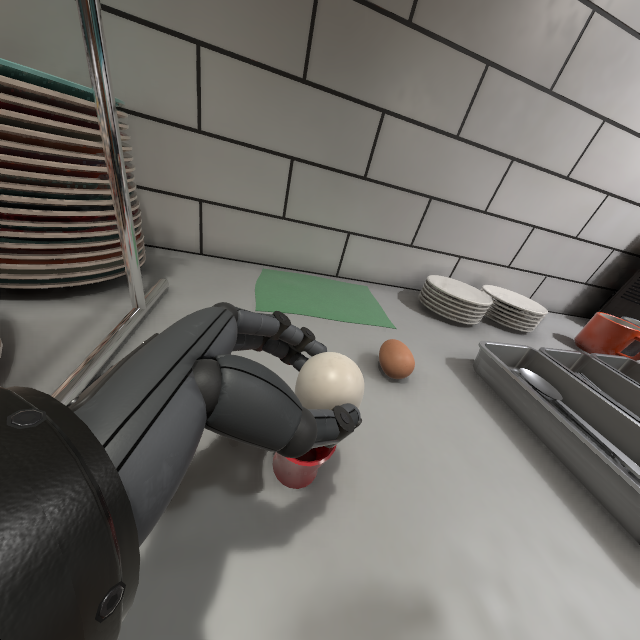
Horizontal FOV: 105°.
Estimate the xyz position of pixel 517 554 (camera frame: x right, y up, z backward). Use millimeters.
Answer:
(147, -175, -182)

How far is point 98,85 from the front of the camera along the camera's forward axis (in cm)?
19.3

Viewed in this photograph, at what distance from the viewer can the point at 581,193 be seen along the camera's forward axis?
576mm

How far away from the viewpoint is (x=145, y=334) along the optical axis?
0.28 m

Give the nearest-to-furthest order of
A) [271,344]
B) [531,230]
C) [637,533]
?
[271,344] < [637,533] < [531,230]

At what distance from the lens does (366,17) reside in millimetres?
368

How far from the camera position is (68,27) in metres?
0.33

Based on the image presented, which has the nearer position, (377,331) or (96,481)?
(96,481)

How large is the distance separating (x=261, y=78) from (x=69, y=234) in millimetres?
360

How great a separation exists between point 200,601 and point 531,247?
34.01 inches

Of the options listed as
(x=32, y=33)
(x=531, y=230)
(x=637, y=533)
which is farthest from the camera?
(x=531, y=230)

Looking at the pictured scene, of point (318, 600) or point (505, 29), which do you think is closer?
point (318, 600)

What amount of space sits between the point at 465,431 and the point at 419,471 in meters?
0.09

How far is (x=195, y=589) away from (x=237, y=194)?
518mm

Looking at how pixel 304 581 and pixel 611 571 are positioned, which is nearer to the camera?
pixel 304 581

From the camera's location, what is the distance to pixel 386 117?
438mm

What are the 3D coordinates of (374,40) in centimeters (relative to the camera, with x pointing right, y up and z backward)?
(8.5, 43.8, -38.3)

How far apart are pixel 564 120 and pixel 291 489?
0.79 metres

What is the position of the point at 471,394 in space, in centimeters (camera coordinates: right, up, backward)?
(20.5, -10.1, -33.1)

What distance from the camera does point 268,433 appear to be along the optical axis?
0.08m

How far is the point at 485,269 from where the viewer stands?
2.134 ft

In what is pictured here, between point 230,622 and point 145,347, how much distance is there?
156 mm

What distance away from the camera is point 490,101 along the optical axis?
1.475ft
